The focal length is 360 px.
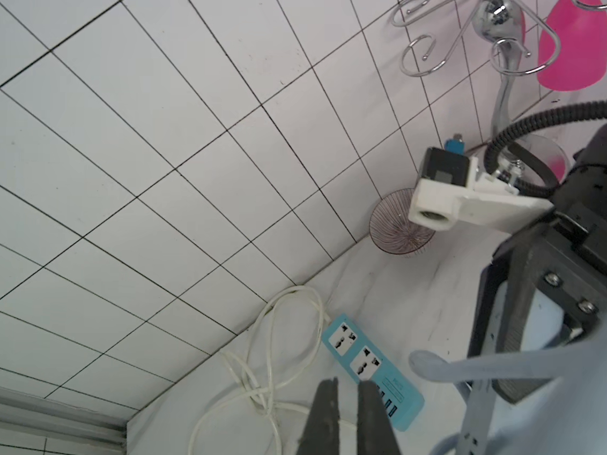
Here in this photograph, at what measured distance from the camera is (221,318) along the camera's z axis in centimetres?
64.7

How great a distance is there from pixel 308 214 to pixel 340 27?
26.5 centimetres

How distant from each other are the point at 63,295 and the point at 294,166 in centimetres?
33.9

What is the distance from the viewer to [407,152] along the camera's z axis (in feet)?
1.872

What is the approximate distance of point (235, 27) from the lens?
0.383m

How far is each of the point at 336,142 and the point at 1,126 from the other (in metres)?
0.368

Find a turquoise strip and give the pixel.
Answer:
(372,371)

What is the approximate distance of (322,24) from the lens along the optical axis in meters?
0.408

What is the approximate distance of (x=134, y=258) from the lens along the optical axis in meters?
0.518

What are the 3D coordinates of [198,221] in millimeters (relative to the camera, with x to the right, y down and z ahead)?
(-142, -10, 518)

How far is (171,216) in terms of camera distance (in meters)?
0.499

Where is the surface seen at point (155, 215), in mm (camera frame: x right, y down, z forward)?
(-187, -17, 490)

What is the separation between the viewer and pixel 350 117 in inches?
19.53

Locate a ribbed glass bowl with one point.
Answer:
(399, 226)

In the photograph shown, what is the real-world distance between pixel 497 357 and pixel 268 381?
42.4cm

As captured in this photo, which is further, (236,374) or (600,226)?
(236,374)

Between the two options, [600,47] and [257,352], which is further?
[257,352]

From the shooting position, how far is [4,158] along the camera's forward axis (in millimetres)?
395

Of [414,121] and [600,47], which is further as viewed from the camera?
[414,121]
